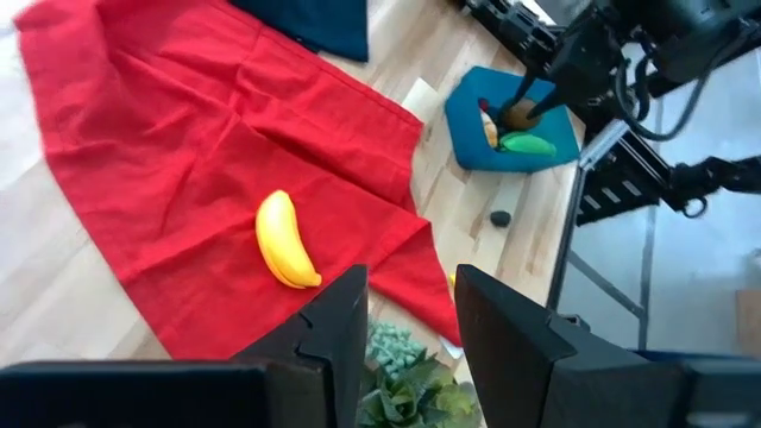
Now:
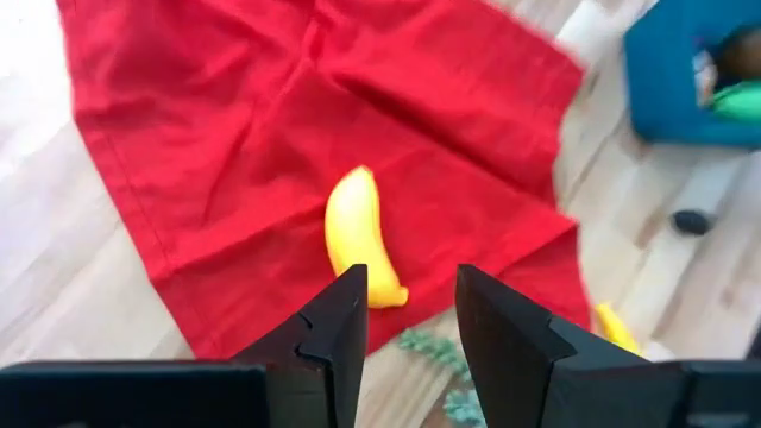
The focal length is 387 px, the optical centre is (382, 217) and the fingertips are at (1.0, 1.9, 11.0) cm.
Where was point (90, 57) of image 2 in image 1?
[60, 115]
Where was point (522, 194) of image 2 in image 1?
[391, 205]
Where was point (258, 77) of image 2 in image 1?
[199, 129]
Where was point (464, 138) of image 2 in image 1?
[349, 169]
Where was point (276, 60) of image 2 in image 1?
[210, 117]
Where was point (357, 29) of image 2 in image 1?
[267, 97]
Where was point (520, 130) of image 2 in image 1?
[385, 163]
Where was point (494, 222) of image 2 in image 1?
[375, 225]
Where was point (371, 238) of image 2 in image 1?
[294, 240]
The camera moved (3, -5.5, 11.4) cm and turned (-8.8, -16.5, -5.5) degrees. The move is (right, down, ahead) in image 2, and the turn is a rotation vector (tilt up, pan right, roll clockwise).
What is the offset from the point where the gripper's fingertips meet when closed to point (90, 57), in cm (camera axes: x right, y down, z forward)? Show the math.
Match in image 1: (60, 115)
Lens distortion: small
Without the rotation = (60, 115) rotated by (8.8, 16.5, 5.5) degrees = (216, 49)
Parallax in x = 216 − 90 = 126 px
Pixels from centre = 216 − 382 = -166 px
Depth = (focal length × move right − pixels from centre × move ahead) ÷ parallax = (387 × 3 − (-166) × 11.4) ÷ 126 = (1161 − (-1892.4)) ÷ 126 = 3053.4 ÷ 126 = 24.2 cm
Right of the camera ≈ -18.5 cm
Down from the camera ≈ -10.1 cm
From the fingertips = (right, down, depth) − fingertips = (-18.5, -10.1, 24.2) − (1.0, 1.9, 11.0) = (-19.5, -12.0, 13.2) cm
Would closing now pinch that exact spot? no
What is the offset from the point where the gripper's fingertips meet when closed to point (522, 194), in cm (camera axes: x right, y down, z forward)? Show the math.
Match in image 1: (391, 205)
Lens distortion: small
Without the rotation = (391, 205) rotated by (8.8, 16.5, 5.5) degrees = (512, 149)
Parallax in y = 149 − 194 = -45 px
Pixels from centre = 149 − 217 = -68 px
Depth = (focal length × move down − pixels from centre × move ahead) ÷ parallax = (387 × (-5.5) − (-68) × 11.4) ÷ (-45) = (-2128.5 − (-775.2)) ÷ (-45) = -1353.3 ÷ (-45) = 30.1 cm
Right of the camera = (x − centre x) × depth ÷ focal length = (522 − 382) × 30.1 ÷ 387 = 10.9 cm
Down from the camera = (y − centre y) × depth ÷ focal length = (194 − 217) × 30.1 ÷ 387 = -1.8 cm
From the fingertips = (right, down, depth) − fingertips = (10.9, -1.8, 30.1) − (1.0, 1.9, 11.0) = (9.9, -3.7, 19.1) cm
Would closing now pinch that exact spot? no
